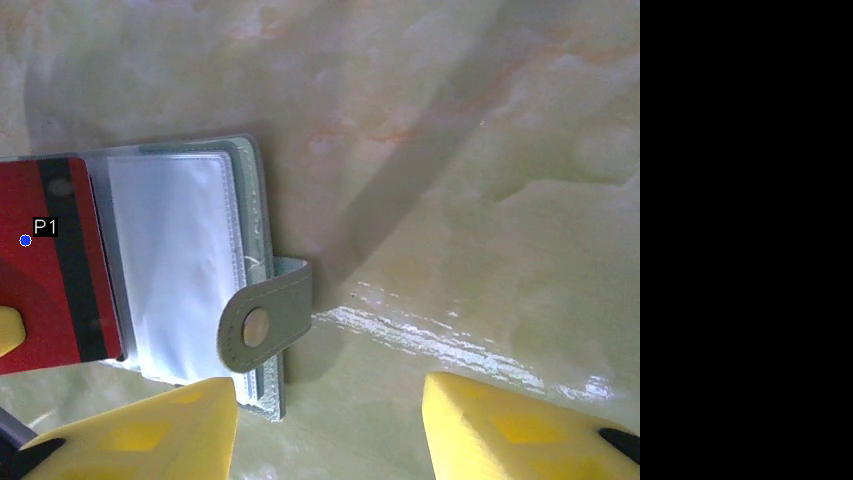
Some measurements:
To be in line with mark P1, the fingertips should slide 0.119 metres to the left.
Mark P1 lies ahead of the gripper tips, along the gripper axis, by 0.069 metres.
